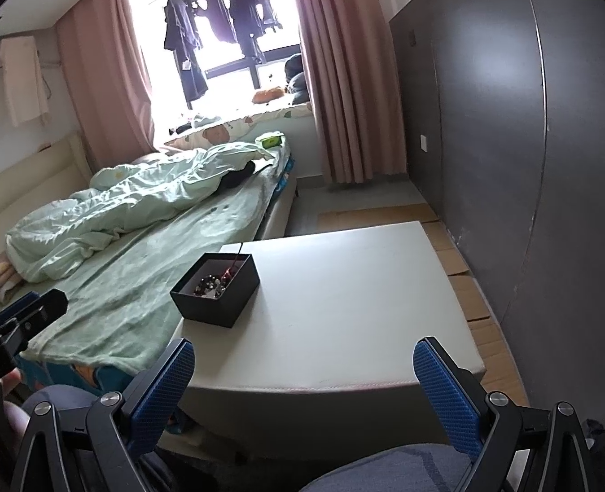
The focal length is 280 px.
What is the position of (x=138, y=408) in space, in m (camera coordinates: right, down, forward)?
(-0.049, 0.048, 0.061)

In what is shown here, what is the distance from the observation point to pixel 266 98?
2271 mm

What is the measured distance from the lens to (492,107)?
612 mm

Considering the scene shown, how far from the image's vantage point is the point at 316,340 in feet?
1.137

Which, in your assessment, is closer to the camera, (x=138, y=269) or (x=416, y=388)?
(x=416, y=388)

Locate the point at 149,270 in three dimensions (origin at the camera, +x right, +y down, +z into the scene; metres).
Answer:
(-0.372, 0.054, 0.600)

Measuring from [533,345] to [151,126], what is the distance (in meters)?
2.456

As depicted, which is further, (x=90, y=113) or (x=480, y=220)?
(x=90, y=113)

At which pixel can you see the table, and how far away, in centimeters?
[344, 305], 39.1 centimeters

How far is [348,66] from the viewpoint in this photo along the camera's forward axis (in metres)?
1.455

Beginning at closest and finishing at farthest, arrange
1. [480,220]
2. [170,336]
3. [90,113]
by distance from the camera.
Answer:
[170,336] < [480,220] < [90,113]

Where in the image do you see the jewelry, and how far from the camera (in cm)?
(214, 285), 44.6 cm

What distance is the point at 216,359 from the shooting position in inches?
13.48

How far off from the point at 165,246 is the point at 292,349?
20.43 inches

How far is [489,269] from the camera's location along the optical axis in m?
0.817

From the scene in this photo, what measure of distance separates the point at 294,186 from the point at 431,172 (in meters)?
0.861

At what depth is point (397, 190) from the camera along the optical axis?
1.765 meters

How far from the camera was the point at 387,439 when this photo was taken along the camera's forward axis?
348mm

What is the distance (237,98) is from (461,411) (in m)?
2.960
